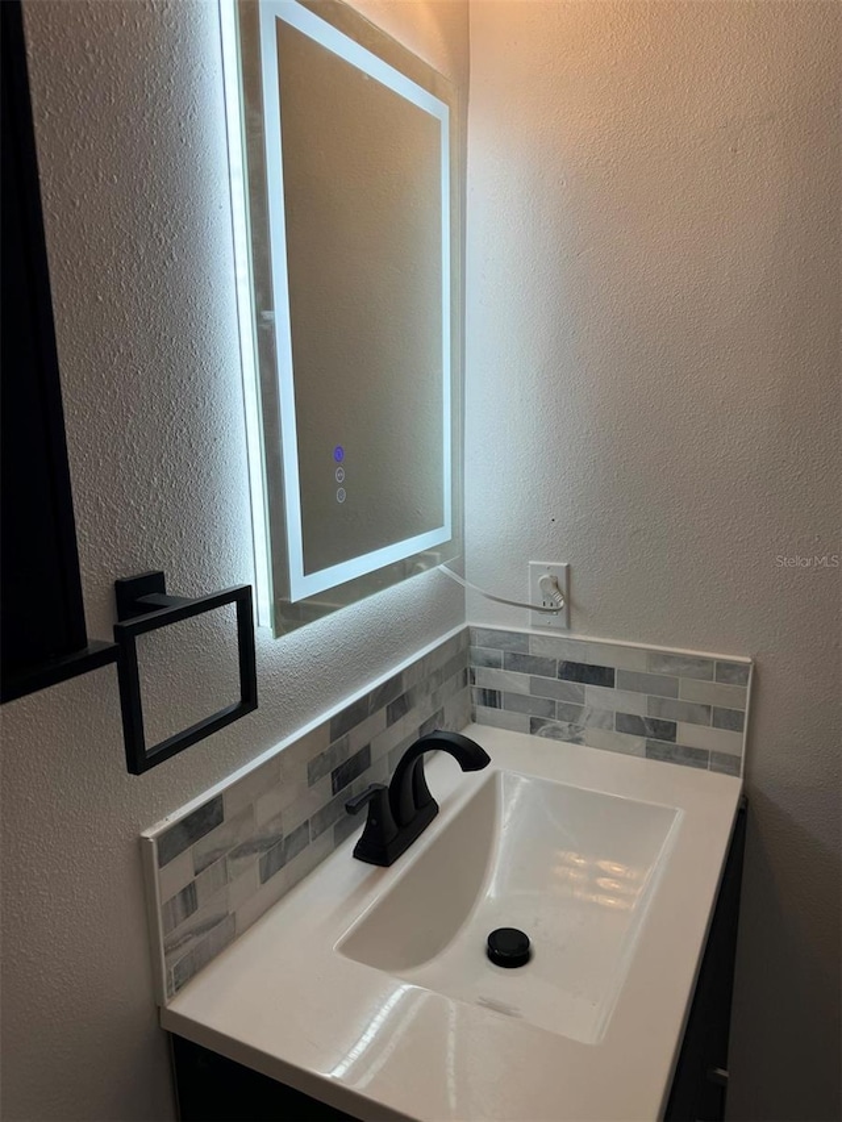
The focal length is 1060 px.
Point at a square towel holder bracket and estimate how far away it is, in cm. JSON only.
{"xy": [154, 616], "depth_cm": 98.1}
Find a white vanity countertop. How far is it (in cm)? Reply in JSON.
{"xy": [441, 1033], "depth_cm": 106.3}
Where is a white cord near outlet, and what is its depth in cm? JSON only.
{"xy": [546, 593], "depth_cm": 157.6}
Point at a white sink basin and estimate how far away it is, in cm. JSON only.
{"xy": [532, 892], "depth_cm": 142.1}
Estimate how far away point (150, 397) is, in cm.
103.2
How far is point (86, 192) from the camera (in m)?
0.959
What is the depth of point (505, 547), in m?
1.602
